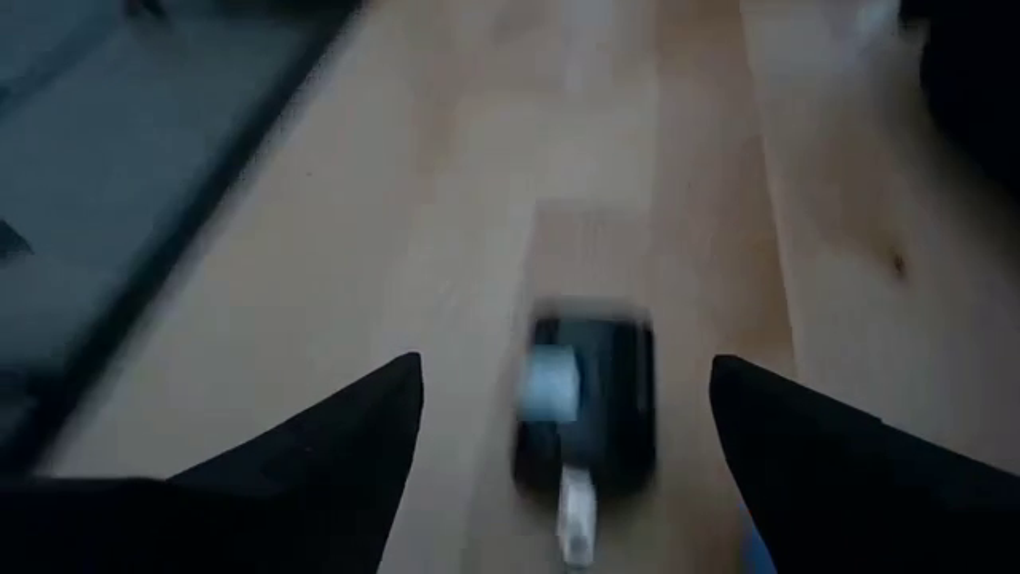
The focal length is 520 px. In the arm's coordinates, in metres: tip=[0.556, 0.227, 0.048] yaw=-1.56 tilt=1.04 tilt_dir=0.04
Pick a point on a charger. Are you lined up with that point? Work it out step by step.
Charger: pixel (588, 418)
Where the gripper would land if it went straight down: (561, 417)
Offset right in the image ~ 0.006 m
Offset up in the image ~ 0.000 m
Image right, in the arm's axes = (cos(yaw), sin(yaw)) = (cos(-1.56), sin(-1.56)) = (0.011, -1.000)
Image up, in the arm's axes = (-sin(yaw), cos(yaw)) = (1.000, 0.011)
Move = offset right * image right + offset up * image up = 0.006 * (0.011, -1.000) + 0.000 * (1.000, 0.011) = (0.000, -0.006) m
New position = tip + move = (0.556, 0.227) + (0.000, -0.006) = (0.556, 0.221) m
Distance to move = sqrt(0.000**2 + (-0.006)**2) = 0.006 m
Lined up (within 0.02 m)? 0.006 < 0.02, so yes
